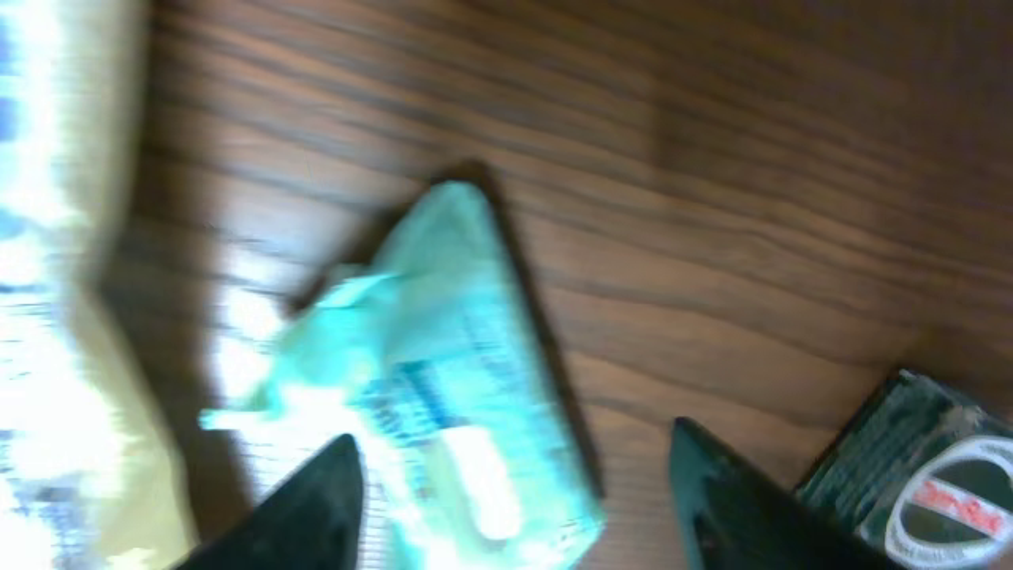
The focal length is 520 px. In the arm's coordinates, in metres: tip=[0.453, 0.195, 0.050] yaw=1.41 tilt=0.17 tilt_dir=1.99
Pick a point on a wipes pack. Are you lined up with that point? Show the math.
Wipes pack: pixel (409, 350)
Spot straight below the gripper: (481, 374)
Gap right in the picture ≈ -0.018 m
Gap up in the picture ≈ 0.008 m
Picture right, in the arm's axes = (cos(yaw), sin(yaw)) = (cos(1.41), sin(1.41)) = (0.160, 0.987)
Picture up, in the arm's axes = (-sin(yaw), cos(yaw)) = (-0.987, 0.160)
Move = gap right * picture right + gap up * picture up = -0.018 * (0.160, 0.987) + 0.008 * (-0.987, 0.160) = (-0.011, -0.016) m
Goal = tip + move = (0.453, 0.195) + (-0.011, -0.016) = (0.442, 0.179) m
Length of the move = sqrt((-0.011)^2 + (-0.016)^2) = 0.019 m
Lined up (within 0.02 m)? 0.019 < 0.02, so yes
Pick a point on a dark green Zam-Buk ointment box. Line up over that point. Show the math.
Dark green Zam-Buk ointment box: pixel (909, 480)
Spot straight below the gripper: (481, 374)
Gap right in the picture ≈ 0.144 m
Gap up in the picture ≈ -0.055 m
Picture right, in the arm's axes = (cos(yaw), sin(yaw)) = (cos(1.41), sin(1.41)) = (0.160, 0.987)
Picture up, in the arm's axes = (-sin(yaw), cos(yaw)) = (-0.987, 0.160)
Move = gap right * picture right + gap up * picture up = 0.144 * (0.160, 0.987) + (-0.055) * (-0.987, 0.160) = (0.077, 0.133) m
Goal = tip + move = (0.453, 0.195) + (0.077, 0.133) = (0.530, 0.328) m
Length of the move = sqrt(0.077^2 + 0.133^2) = 0.154 m
Lined up before moving (within 0.02 m)? 0.154 >= 0.02, so no
